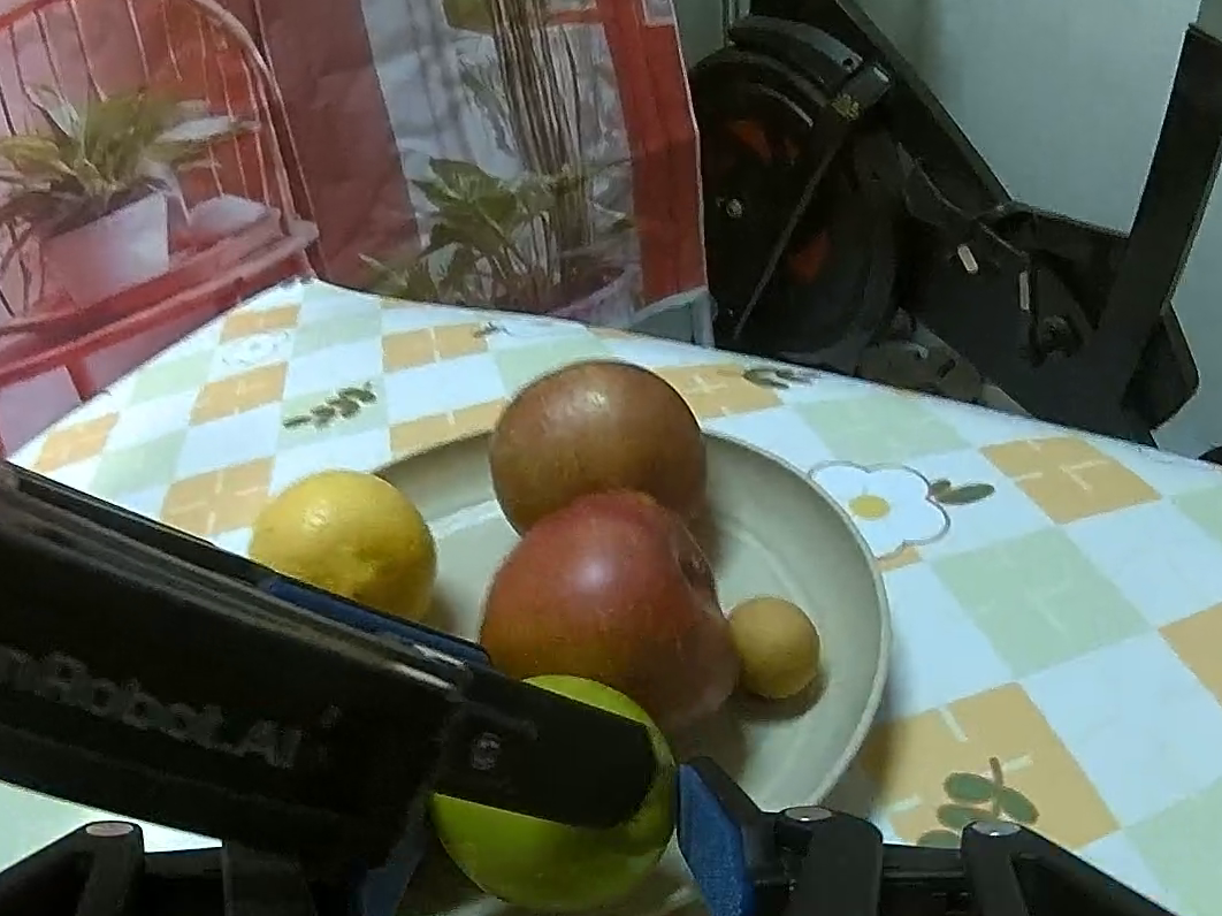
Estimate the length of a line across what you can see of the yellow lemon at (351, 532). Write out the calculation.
Actual size ≈ 5.2 cm
Edges: (270, 500), (437, 567)
Size in pixels = √((437 − 270)² + (567 − 500)²) = 180 px
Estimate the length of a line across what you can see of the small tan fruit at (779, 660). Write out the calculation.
Actual size ≈ 2.8 cm
Edges: (769, 596), (786, 704)
Size in pixels = √((786 − 769)² + (704 − 596)²) = 109 px
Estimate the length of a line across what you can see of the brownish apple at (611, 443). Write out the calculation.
Actual size ≈ 6.3 cm
Edges: (490, 452), (703, 437)
Size in pixels = √((703 − 490)² + (452 − 437)²) = 214 px
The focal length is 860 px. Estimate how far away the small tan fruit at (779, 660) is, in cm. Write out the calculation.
Distance = focal length × actual size ÷ size in pixels = 860 × 2.8 ÷ 109 = 22.1 cm
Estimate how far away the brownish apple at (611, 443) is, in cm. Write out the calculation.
Distance = focal length × actual size ÷ size in pixels = 860 × 6.3 ÷ 214 = 25.3 cm
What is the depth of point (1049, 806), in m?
0.179
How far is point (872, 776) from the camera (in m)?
0.199
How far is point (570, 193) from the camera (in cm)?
95.9
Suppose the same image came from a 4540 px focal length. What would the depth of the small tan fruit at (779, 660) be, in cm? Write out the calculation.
Distance = focal length × actual size ÷ size in pixels = 4540 × 2.8 ÷ 109 = 116.6 cm
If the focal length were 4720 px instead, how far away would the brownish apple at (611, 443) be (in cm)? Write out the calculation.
Distance = focal length × actual size ÷ size in pixels = 4720 × 6.3 ÷ 214 = 139.0 cm
